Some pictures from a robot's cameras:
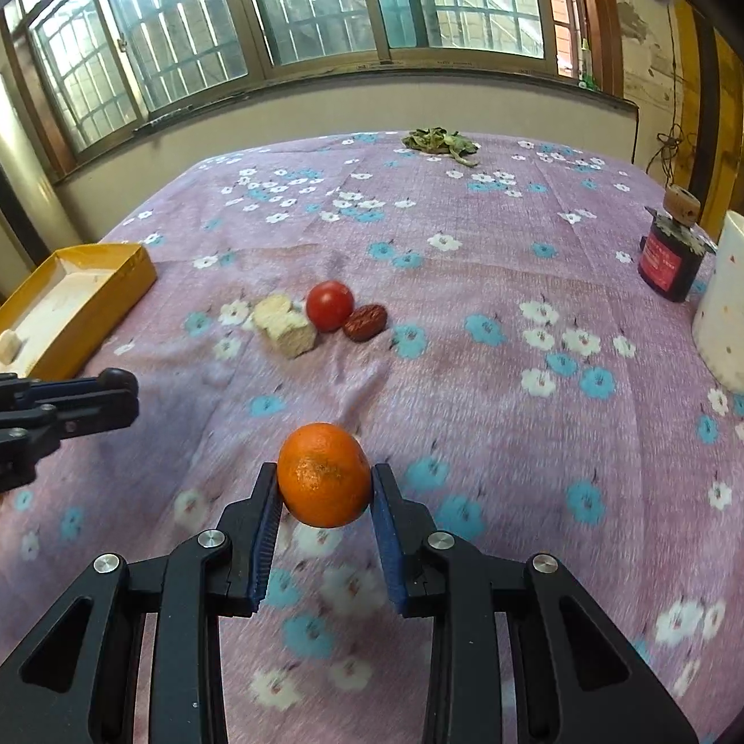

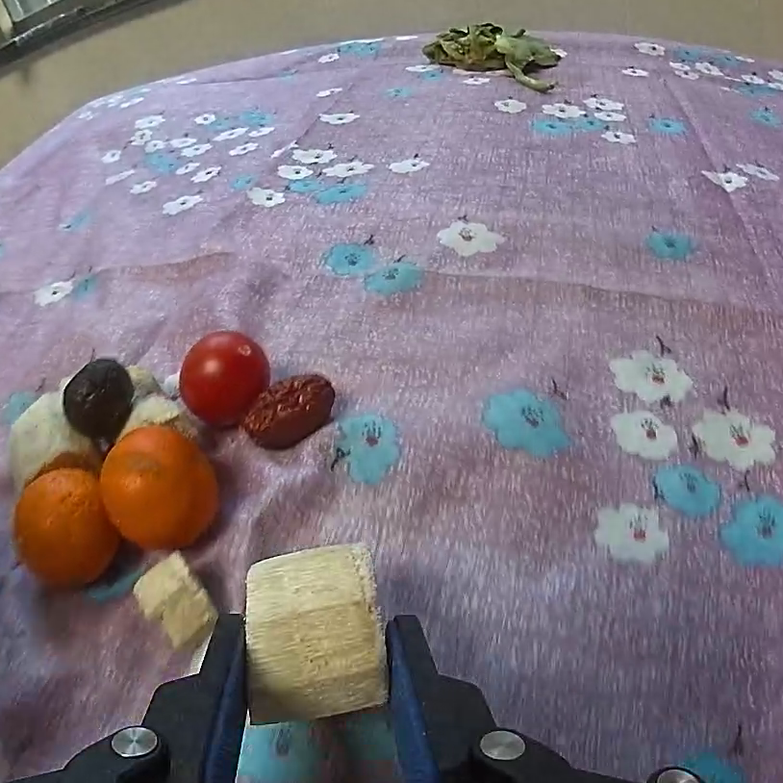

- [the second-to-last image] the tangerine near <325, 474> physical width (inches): 1.2
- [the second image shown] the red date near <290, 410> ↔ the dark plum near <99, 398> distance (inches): 2.3
